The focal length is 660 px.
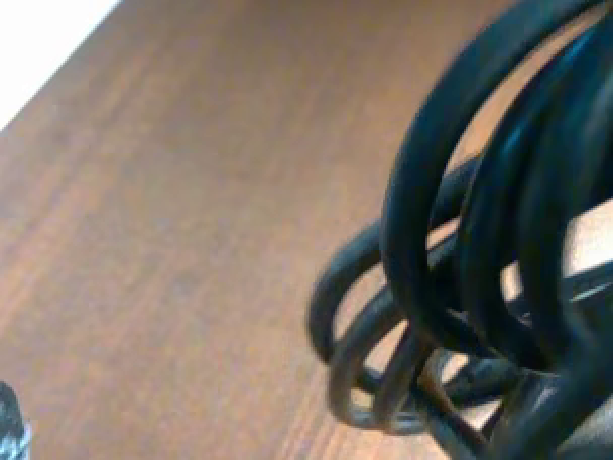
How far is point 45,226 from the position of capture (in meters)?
0.579

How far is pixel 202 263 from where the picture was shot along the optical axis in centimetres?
53.7

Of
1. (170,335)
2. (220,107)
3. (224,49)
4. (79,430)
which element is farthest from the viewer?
(224,49)

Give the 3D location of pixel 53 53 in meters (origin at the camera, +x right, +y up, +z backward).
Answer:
(-0.265, 0.186, -0.696)

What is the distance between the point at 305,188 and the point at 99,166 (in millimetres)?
196

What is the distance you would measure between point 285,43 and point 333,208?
0.757 feet

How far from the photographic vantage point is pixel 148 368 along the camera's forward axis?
48.8cm

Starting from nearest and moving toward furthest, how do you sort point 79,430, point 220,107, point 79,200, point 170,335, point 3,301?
1. point 79,430
2. point 170,335
3. point 3,301
4. point 79,200
5. point 220,107

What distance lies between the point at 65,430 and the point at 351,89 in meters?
0.386

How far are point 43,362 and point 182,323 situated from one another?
10.5cm

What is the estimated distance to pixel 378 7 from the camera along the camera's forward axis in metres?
0.714

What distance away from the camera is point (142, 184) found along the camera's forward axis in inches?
23.43

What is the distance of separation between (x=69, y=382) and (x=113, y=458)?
0.232ft

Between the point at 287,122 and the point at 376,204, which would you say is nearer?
the point at 376,204

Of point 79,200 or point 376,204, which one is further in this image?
point 79,200

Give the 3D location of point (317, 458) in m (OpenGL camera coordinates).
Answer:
(0.008, -0.149, -0.435)

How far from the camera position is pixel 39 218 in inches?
22.99

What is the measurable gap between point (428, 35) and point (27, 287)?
1.488 feet

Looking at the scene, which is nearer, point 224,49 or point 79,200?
point 79,200

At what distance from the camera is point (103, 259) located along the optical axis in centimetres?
55.1

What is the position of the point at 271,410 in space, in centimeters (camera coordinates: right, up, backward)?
(-2.3, -12.3, -45.8)

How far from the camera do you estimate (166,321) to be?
509 mm

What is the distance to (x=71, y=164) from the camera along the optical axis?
0.618 m
